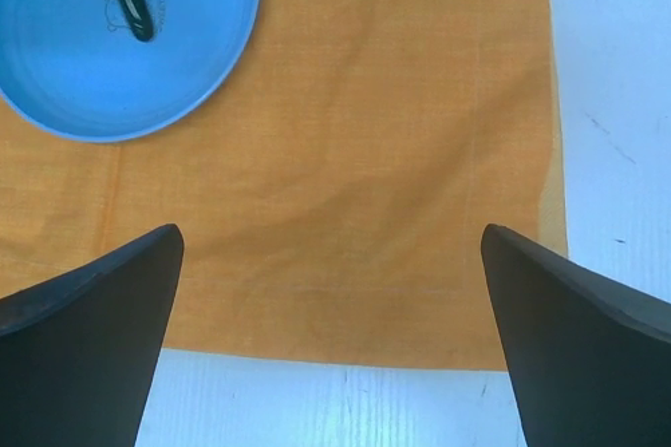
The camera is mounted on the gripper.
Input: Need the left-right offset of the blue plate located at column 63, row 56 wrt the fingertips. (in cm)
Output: left 18.6 cm
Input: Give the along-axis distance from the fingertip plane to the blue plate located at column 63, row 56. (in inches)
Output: 8.3 in
